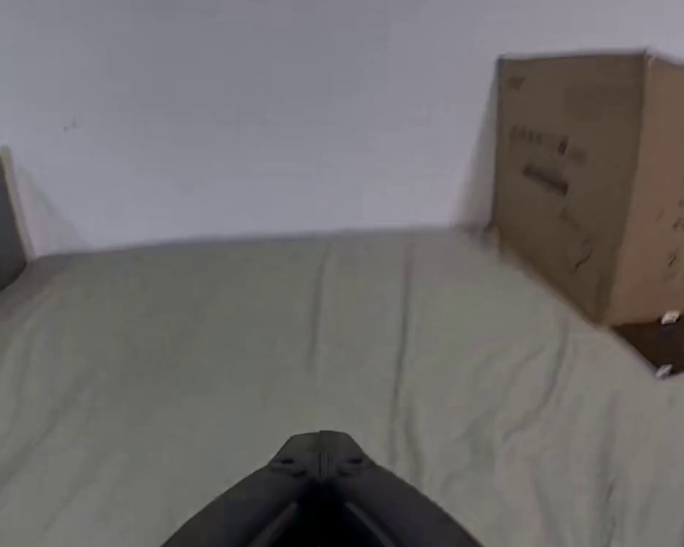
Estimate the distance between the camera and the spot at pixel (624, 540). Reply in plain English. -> I'd say 313 mm.
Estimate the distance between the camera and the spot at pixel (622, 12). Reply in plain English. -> I'd say 916 mm.
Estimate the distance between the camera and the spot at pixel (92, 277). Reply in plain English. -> I'd say 958 mm.
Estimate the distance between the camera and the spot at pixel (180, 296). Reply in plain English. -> I'd say 855 mm.
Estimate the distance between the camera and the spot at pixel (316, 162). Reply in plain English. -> I'd say 1112 mm.
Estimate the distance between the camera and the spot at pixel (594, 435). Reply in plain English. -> I'd say 458 mm.
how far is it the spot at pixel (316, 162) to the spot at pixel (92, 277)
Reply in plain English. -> About 686 mm apart.
